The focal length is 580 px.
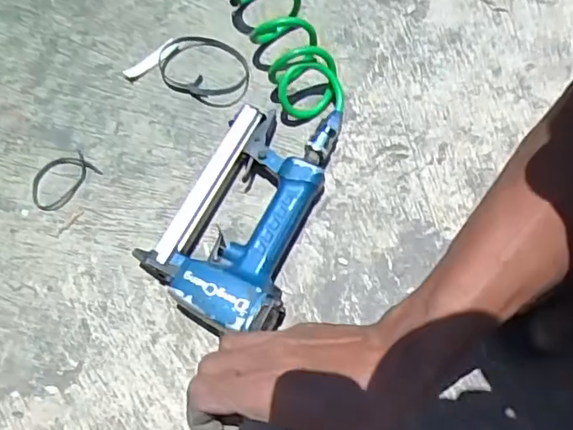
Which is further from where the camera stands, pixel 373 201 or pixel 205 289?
pixel 373 201

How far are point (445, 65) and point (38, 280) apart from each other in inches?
17.85

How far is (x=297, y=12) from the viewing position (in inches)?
23.58

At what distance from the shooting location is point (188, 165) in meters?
0.58

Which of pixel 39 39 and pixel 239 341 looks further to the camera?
pixel 39 39

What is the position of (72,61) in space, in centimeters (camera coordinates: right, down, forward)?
(-22.6, -16.2, 61.2)

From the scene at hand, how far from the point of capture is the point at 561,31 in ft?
1.96

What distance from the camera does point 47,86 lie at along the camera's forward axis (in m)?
0.60

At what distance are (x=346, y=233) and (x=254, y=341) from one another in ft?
0.67

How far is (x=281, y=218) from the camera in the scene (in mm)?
516

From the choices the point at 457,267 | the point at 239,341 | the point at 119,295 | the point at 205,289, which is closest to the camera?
the point at 457,267

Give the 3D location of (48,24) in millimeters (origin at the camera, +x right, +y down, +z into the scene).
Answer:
(-258, -206, 627)

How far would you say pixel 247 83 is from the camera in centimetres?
59.6

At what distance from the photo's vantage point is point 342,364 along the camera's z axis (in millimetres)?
330

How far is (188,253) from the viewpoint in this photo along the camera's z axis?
53.2 centimetres

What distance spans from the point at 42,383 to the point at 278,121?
0.33 meters

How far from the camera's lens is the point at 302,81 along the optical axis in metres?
0.60

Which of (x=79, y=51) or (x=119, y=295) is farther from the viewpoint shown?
(x=79, y=51)

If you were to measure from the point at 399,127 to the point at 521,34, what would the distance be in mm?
166

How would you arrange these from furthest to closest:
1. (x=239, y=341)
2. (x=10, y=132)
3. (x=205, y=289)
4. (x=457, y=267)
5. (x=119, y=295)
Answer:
1. (x=10, y=132)
2. (x=119, y=295)
3. (x=205, y=289)
4. (x=239, y=341)
5. (x=457, y=267)

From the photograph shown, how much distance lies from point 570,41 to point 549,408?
14.29 inches

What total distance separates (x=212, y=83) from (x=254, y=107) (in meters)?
0.06

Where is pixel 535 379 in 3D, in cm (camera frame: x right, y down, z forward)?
(21.1, 13.9, 49.0)
